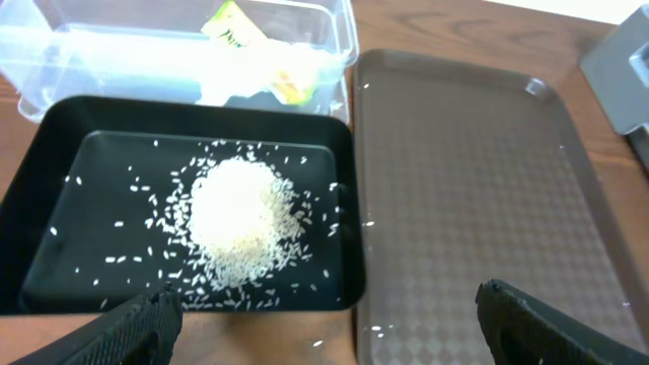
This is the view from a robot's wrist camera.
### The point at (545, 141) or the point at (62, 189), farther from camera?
the point at (545, 141)

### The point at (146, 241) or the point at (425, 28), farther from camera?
the point at (425, 28)

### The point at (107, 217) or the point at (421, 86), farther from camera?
the point at (421, 86)

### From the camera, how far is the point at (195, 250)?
0.282 m

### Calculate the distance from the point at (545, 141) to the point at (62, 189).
0.539 m

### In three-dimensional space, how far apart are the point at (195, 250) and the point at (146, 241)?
0.041 m

